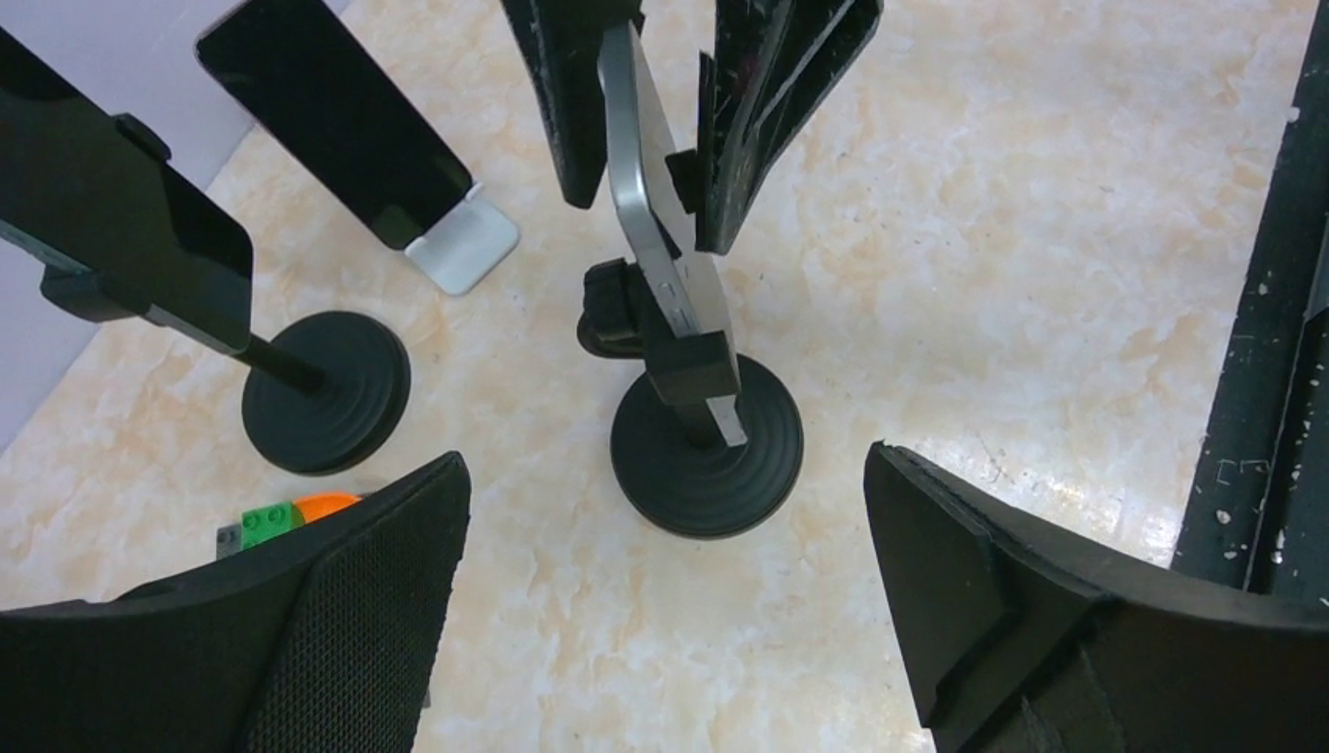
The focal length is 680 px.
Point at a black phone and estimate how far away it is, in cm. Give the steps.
Pixel: (284, 55)
Opposite edges: (293, 156), (380, 69)
Apparent span = √((380 - 293)² + (156 - 69)²) = 123 px
True span ≈ 7.0 cm
Distance from the camera = focal length · true span / apparent span = 680 · 7.0 / 123 = 38.7 cm
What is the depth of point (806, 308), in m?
0.425
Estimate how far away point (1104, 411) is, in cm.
37.7
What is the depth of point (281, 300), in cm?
48.6
